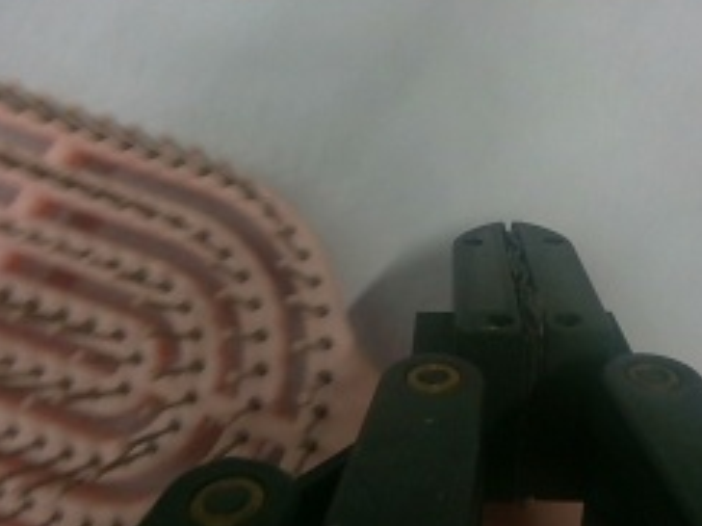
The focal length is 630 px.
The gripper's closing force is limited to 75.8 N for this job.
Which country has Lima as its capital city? Peru
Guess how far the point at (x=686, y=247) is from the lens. Estimated at 110 millimeters.
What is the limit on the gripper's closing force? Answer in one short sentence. The closing force is limited to 75.8 N.
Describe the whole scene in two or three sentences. A pink object that looks like a hairbrush, with curved rows of ball-tipped bristles, lies on the left and runs out of view. A black gripper with its jaws together reaches in from the bottom right. The background is a plain, pale surface.
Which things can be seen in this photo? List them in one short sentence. A pink hairbrush, a black gripper and a pale surface are in view.
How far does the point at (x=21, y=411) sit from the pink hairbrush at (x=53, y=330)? Somewhere around 15 millimeters.
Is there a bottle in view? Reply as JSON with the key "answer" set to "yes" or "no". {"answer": "no"}
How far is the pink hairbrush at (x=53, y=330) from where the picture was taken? 117 millimeters.
